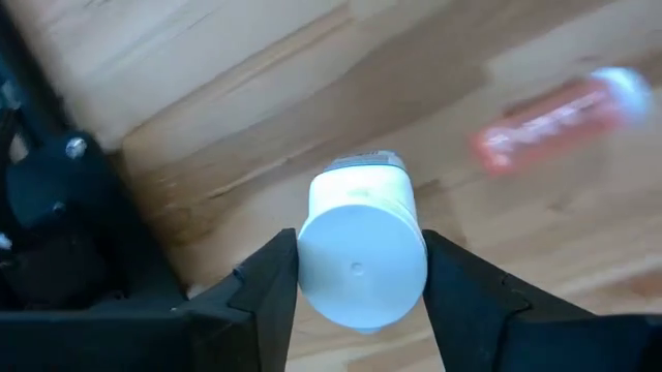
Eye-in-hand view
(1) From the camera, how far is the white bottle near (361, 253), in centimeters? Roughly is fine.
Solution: Around 9cm.
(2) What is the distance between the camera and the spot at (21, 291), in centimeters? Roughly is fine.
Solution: Looks like 14cm.
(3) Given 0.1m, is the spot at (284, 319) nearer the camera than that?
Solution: Yes
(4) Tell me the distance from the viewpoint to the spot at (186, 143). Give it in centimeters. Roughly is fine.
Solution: That's 20cm.
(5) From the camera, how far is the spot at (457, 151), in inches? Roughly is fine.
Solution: Looks like 7in.
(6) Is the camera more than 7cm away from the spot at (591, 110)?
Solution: Yes
